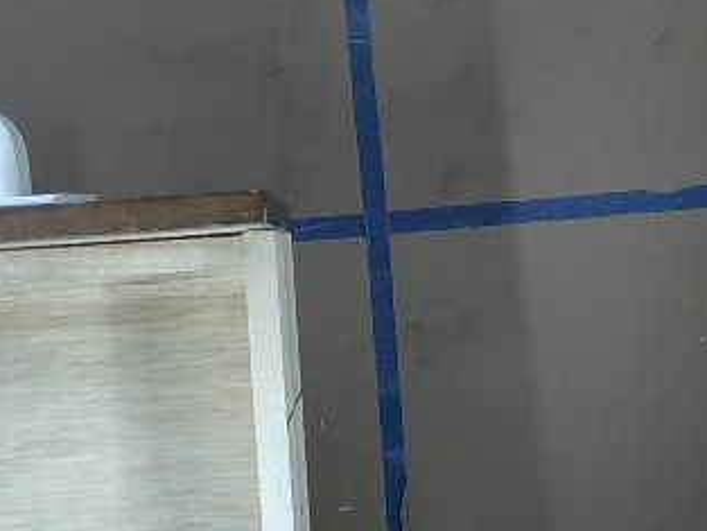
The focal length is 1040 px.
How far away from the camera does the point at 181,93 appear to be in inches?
17.57

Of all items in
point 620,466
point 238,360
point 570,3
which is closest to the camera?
point 238,360

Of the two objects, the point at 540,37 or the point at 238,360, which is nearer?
the point at 238,360

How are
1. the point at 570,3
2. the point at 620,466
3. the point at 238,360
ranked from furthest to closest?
the point at 620,466 → the point at 570,3 → the point at 238,360

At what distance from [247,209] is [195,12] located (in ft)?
0.618

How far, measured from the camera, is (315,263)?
455mm

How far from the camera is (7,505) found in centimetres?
35.1

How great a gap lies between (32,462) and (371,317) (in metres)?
0.163

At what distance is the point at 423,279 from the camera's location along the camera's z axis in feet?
1.494

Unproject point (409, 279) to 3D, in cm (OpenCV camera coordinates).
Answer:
(2.5, 0.6, 45.5)

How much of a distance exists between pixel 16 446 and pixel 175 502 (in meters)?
0.056

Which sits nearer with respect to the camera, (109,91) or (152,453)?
(152,453)

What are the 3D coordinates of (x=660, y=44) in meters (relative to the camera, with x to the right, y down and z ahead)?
(0.129, -0.093, 0.439)

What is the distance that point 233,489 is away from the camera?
35.0cm

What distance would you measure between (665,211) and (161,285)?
0.224 metres

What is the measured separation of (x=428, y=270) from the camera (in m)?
0.455

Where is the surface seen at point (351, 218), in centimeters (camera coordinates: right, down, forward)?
(-0.1, -2.1, 45.2)

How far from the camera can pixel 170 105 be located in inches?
17.60

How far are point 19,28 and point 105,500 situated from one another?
0.689 ft

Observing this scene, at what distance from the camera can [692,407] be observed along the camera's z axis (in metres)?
0.461

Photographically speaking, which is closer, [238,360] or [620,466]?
[238,360]

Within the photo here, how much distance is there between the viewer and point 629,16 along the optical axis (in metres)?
0.437

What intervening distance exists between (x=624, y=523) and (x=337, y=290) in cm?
16.7
